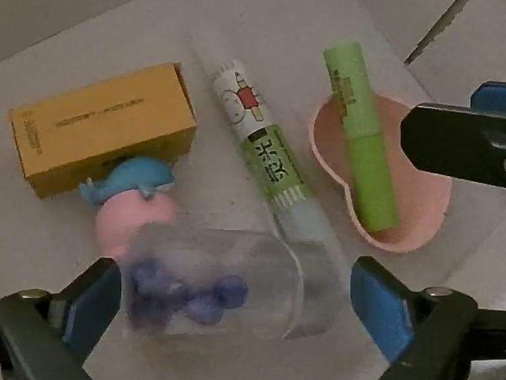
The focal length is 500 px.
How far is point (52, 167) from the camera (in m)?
0.172
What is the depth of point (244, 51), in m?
0.241
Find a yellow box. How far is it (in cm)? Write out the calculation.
Position in the image: (76, 134)
Edge pixels: (19, 155), (190, 105)
Size in the image = √((190 - 19)² + (155 - 105)²) = 178 px
Actual size ≈ 6.7 cm
Depth = focal length × actual size / size in the image = 500 × 6.7 / 178 = 18.8 cm
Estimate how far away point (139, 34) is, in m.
0.233
